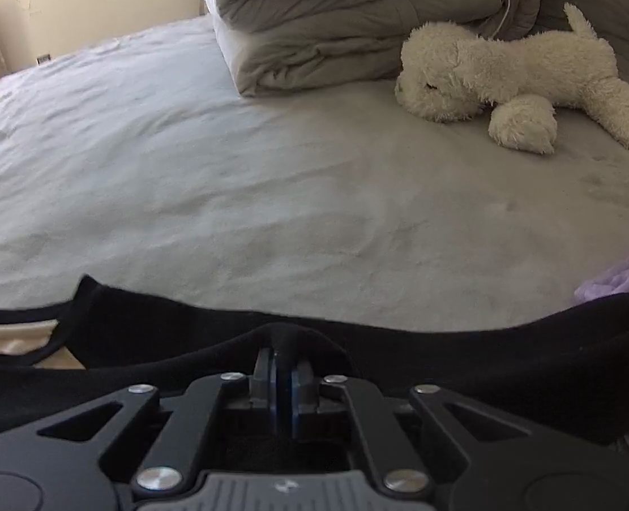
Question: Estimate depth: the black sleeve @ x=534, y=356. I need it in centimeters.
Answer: 20.1 centimeters.

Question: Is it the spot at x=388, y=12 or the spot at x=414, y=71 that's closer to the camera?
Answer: The spot at x=414, y=71.

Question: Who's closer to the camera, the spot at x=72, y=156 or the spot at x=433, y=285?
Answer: The spot at x=433, y=285.

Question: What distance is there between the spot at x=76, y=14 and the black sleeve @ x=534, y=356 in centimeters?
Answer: 254.0 centimeters.

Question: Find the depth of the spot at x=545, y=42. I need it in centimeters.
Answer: 39.3 centimeters.

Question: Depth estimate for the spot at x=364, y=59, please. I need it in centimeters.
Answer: 53.9 centimeters.

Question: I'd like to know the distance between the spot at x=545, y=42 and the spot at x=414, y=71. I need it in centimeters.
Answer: 17.0 centimeters.

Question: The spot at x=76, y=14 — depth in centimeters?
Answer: 177.9 centimeters.

